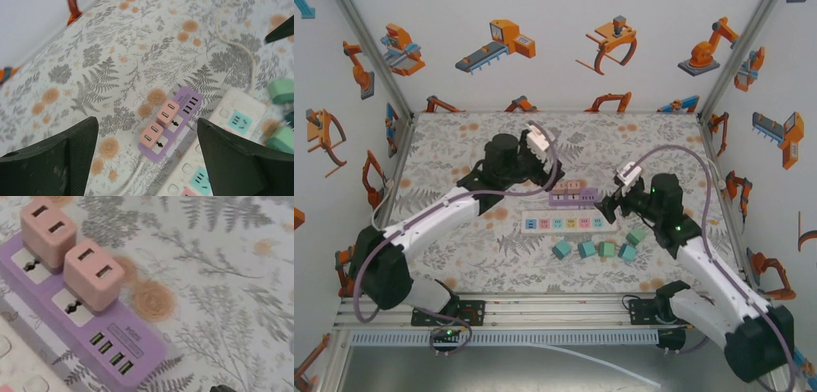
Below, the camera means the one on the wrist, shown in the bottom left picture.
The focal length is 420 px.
Estimate depth: the purple strip @ 122,352.

about 32.1 cm

Grasp planning: width of the pink plugs @ 69,255?

about 5.0 cm

